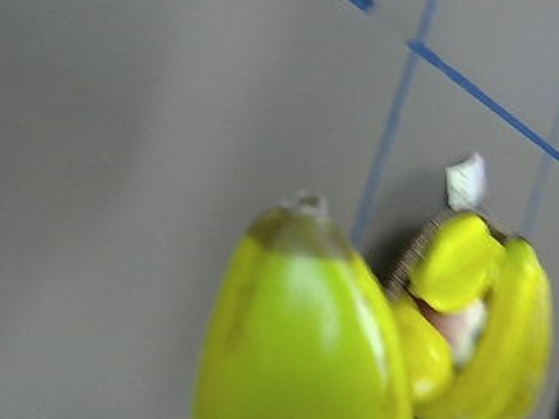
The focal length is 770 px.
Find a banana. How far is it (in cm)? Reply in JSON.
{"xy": [302, 396], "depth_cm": 15.1}
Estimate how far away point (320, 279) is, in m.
0.161
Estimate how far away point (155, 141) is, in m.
0.444
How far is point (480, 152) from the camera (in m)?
0.797
